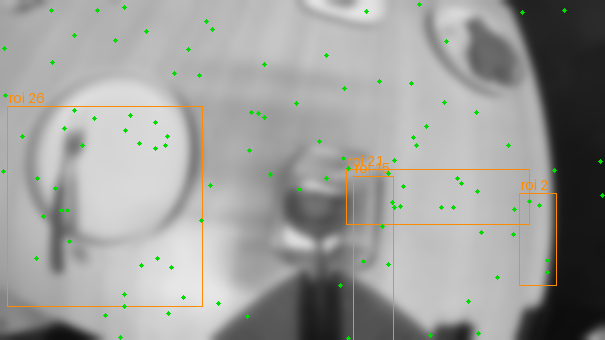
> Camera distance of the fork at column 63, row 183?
251 mm
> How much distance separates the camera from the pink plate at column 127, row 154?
292 mm
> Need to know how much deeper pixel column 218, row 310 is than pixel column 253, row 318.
179 mm
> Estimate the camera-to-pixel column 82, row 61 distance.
304 mm
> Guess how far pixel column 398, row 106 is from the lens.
377 mm
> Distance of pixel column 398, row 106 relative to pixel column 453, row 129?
88 mm
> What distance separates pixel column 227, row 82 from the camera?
340 mm
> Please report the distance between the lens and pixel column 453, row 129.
385 mm
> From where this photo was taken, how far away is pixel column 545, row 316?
311 mm
